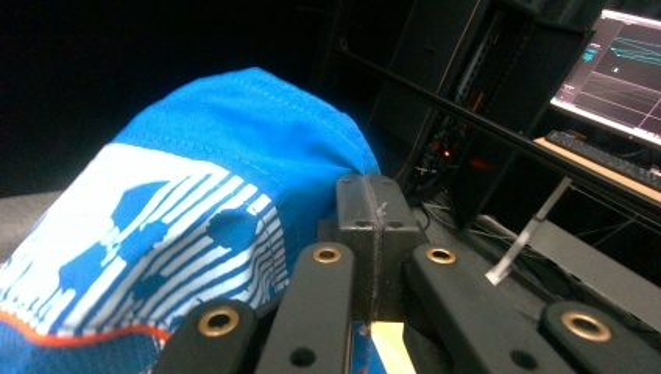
- estimated depth of the point at (x=588, y=201): 154 cm.
- less depth (the point at (x=611, y=24) vs the point at (x=496, y=109)): The point at (x=611, y=24).
- the point at (x=462, y=120) distance to camera: 106 cm.
- more remote of the point at (x=580, y=112) and the point at (x=590, y=289): The point at (x=590, y=289).
- the point at (x=588, y=201) to the point at (x=462, y=120) dist: 94 cm.
- the point at (x=418, y=270) depth value: 7 cm.
